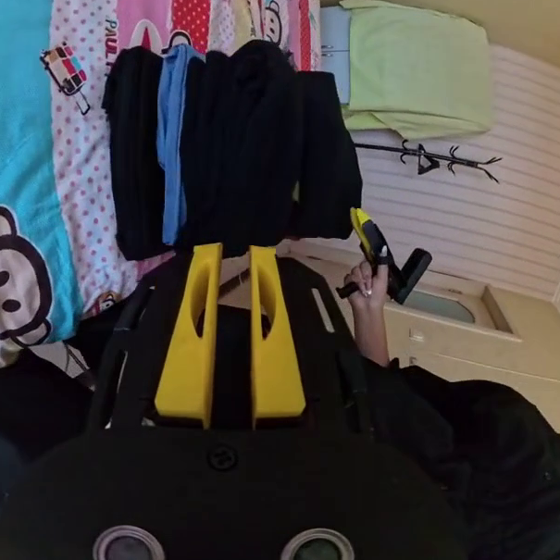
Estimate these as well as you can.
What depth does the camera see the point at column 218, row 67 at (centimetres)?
27.2 cm

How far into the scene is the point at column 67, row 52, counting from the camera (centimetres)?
17.3 cm

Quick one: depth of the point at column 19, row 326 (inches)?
8.6 in

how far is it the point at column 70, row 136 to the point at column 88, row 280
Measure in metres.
0.203 m

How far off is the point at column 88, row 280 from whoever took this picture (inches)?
12.0 in

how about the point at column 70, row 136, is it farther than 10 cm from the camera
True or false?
True

